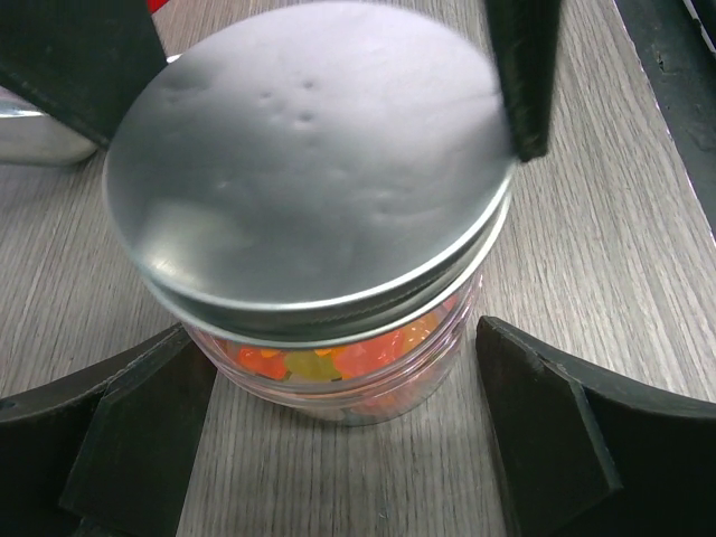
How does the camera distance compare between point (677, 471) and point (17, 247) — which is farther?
point (17, 247)

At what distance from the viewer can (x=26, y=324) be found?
0.188 metres

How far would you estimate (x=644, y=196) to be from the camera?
0.171 meters

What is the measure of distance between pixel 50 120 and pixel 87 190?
0.124 feet

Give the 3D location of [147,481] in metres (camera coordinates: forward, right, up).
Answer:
(0.096, -0.047, -0.047)

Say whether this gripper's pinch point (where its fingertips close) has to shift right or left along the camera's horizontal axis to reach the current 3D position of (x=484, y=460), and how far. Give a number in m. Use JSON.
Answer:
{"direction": "right", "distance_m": 0.043}

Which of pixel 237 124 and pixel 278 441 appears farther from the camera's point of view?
pixel 278 441

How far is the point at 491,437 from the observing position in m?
0.140

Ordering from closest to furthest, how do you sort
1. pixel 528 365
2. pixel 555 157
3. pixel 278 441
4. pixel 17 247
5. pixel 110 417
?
pixel 110 417 < pixel 528 365 < pixel 278 441 < pixel 555 157 < pixel 17 247

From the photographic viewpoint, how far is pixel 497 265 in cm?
16.7

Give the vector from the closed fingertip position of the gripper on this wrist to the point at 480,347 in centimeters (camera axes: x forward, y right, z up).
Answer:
(-0.2, 4.4, -0.7)

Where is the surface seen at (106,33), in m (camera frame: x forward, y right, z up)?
(0.094, -0.055, 0.052)

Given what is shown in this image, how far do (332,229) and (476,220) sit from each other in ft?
0.077

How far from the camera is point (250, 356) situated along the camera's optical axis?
98 mm

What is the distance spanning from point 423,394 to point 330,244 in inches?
3.29

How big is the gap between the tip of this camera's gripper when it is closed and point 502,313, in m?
0.056

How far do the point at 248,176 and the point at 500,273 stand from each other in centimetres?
11.4

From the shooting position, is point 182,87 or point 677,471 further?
point 182,87

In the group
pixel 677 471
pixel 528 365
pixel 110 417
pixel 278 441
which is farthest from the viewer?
pixel 278 441

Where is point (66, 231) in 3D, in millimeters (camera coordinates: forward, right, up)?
(209, -141, 19)

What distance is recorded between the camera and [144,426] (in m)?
0.095

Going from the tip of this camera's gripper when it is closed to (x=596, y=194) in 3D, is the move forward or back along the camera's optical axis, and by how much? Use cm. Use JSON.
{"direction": "forward", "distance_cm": 2.5}

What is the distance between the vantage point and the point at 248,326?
0.073 metres

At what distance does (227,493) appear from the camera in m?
0.144

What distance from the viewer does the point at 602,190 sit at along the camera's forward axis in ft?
0.575

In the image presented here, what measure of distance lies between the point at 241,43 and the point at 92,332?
0.460 feet

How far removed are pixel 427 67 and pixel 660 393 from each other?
7.7cm
